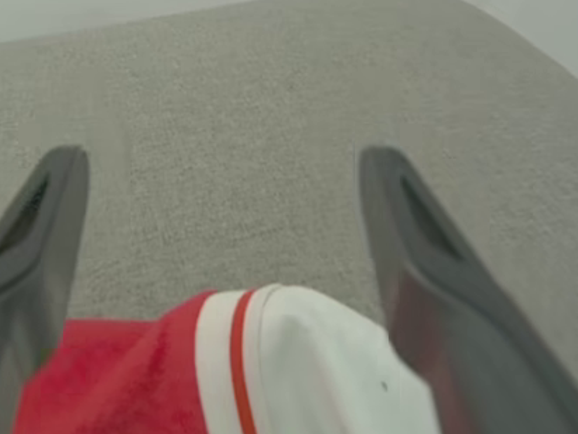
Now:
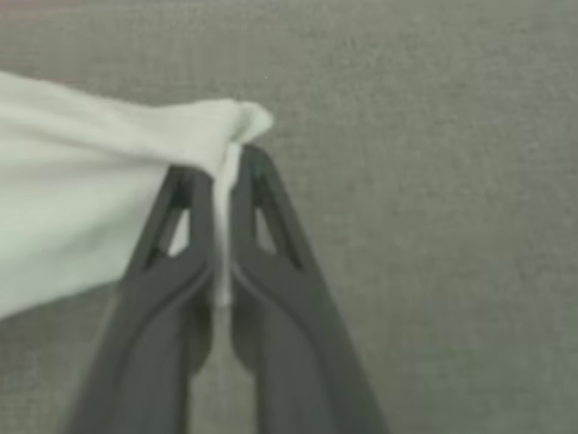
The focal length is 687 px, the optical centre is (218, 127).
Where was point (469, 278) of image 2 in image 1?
[263, 61]
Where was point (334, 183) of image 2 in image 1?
[196, 44]
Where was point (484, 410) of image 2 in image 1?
[271, 93]
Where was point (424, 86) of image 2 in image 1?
[243, 16]
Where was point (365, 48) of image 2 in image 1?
[212, 10]
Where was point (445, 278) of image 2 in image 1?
[252, 62]
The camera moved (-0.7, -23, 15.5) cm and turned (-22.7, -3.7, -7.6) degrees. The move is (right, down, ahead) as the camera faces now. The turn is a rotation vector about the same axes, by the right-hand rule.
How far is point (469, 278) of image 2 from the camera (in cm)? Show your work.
Match in image 1: (263, 61)
Lens distortion: small
With the camera's turn undone = (263, 61) rotated by (22.7, 3.7, 7.6) degrees = (346, -231)
Parallax in y = -231 − 278 = -509 px
Pixels from centre = -231 − 127 = -358 px
Depth = (focal length × move down − pixels from centre × move ahead) / parallax = (687 × (-23) − (-358) × 15.5) / (-509) = (-15801 − (-5549)) / (-509) = -10252 / (-509) = 20.1 cm
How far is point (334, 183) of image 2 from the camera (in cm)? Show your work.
Match in image 1: (196, 44)
Lens distortion: small
With the camera's turn undone = (196, 44) rotated by (22.7, 3.7, 7.6) degrees = (274, -262)
Parallax in y = -262 − 183 = -445 px
Pixels from centre = -262 − 127 = -389 px
Depth = (focal length × move down − pixels from centre × move ahead) / parallax = (687 × (-23) − (-389) × 15.5) / (-445) = (-15801 − (-6029.5)) / (-445) = -9771.5 / (-445) = 22.0 cm
